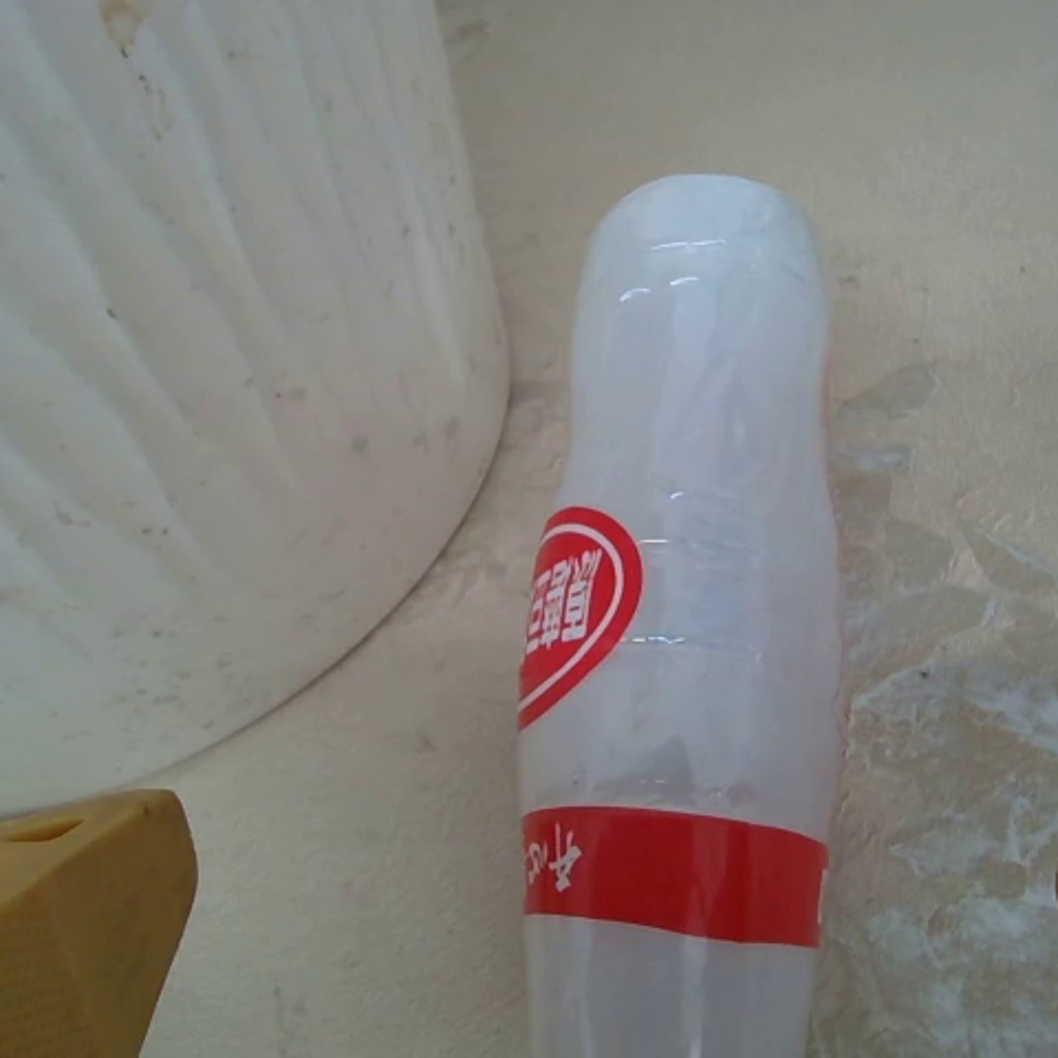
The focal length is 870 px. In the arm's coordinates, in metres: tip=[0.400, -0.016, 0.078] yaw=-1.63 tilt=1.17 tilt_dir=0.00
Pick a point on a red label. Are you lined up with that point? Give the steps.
Red label: at (673, 873)
Spot straight below the gripper: (648, 902)
Offset right in the picture: about 0.004 m
Offset up in the picture: about 0.003 m
Picture right, in the arm's axes = (cos(yaw), sin(yaw)) = (cos(-1.63), sin(-1.63)) = (-0.059, -0.998)
Picture up, in the arm's axes = (-sin(yaw), cos(yaw)) = (0.998, -0.059)
Move = offset right * picture right + offset up * picture up = 0.004 * (-0.059, -0.998) + 0.003 * (0.998, -0.059) = (0.003, -0.004) m
Goal = tip + move = (0.400, -0.016) + (0.003, -0.004) = (0.403, -0.020) m
Length of the move = sqrt(0.003^2 + (-0.004)^2) = 0.005 m
Lined up (within 0.02 m)? 0.005 < 0.02, so yes
